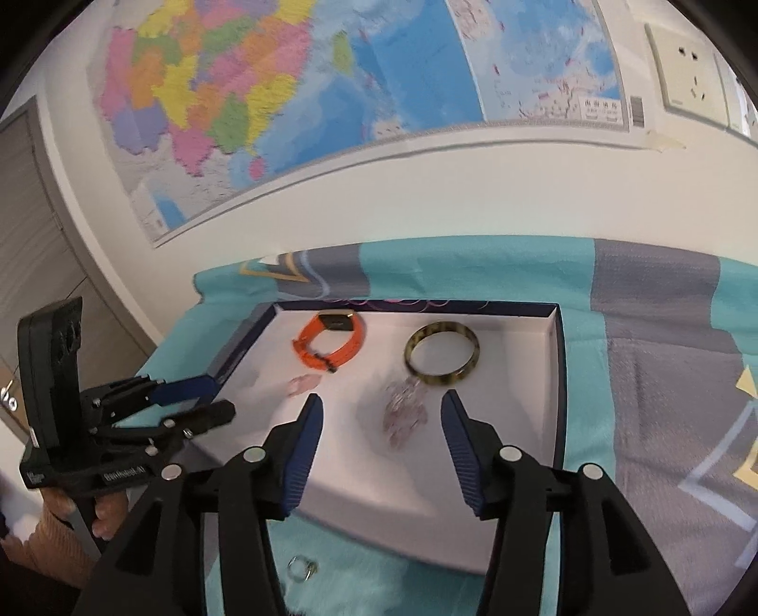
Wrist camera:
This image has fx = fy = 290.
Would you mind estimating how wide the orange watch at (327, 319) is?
Best guess: 7 cm.
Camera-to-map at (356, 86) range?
It's roughly 20 cm from the lens.
